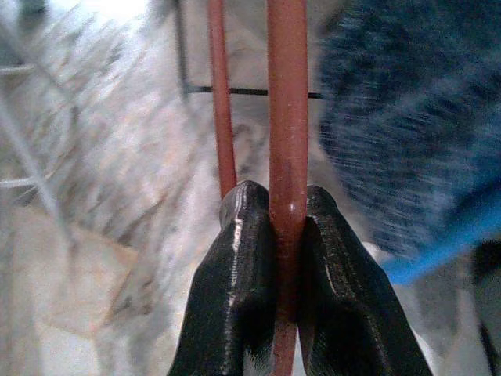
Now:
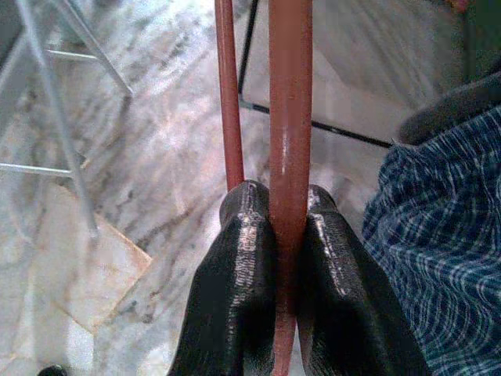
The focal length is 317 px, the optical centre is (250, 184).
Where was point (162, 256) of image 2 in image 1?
[146, 247]
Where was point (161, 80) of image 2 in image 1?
[105, 85]
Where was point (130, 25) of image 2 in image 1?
[60, 41]
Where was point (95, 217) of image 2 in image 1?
[69, 227]
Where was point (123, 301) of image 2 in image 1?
[117, 299]
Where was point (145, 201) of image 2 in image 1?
[117, 200]
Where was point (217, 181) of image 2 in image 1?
[182, 165]
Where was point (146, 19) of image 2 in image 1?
[76, 33]
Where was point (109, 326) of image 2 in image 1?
[109, 327]
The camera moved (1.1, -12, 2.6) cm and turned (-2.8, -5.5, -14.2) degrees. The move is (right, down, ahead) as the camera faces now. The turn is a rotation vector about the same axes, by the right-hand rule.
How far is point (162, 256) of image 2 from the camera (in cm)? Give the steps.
In image 1: (146, 247)
Lens distortion: small
Without the rotation = (146, 247) rotated by (2.8, 5.5, 14.2) degrees = (169, 207)
Parallax in y = 207 - 256 = -49 px
Pixels from centre = 207 - 184 = 23 px
Depth = (focal length * move down - pixels from centre * move ahead) / parallax = (317 * (-12) - 23 * 2.6) / (-49) = (-3804 - 59.8) / (-49) = -3863.8 / (-49) = 78.9 cm
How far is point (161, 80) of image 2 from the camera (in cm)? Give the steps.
In image 1: (105, 85)
Lens distortion: small
Without the rotation = (105, 85) rotated by (2.8, 5.5, 14.2) degrees = (167, 43)
Parallax in y = 43 - 80 = -37 px
Pixels from centre = 43 - 184 = -141 px
Depth = (focal length * move down - pixels from centre * move ahead) / parallax = (317 * (-12) - (-141) * 2.6) / (-37) = (-3804 - (-366.6)) / (-37) = -3437.4 / (-37) = 92.9 cm
